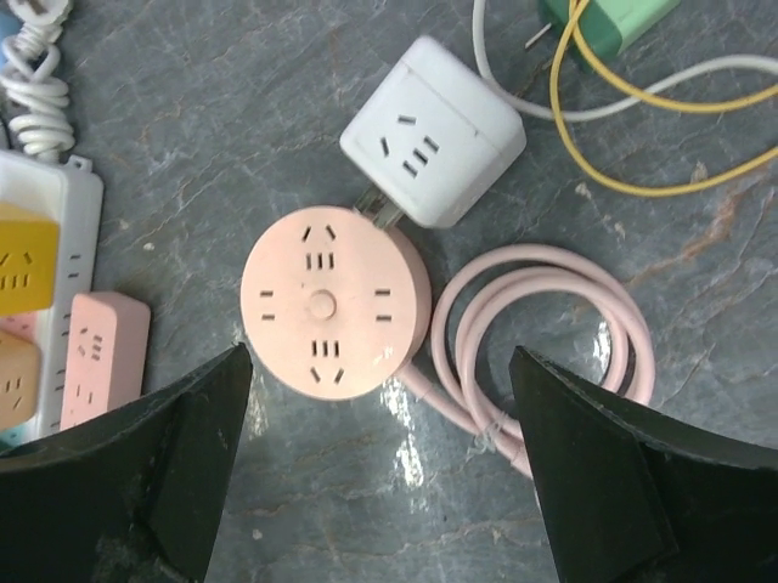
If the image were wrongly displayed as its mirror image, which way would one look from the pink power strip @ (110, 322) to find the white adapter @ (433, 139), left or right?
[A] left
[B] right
A
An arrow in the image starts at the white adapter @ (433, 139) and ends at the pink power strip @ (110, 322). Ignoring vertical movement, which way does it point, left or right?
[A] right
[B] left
B
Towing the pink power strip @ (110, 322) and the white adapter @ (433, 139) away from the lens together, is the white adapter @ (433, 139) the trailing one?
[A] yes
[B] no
A
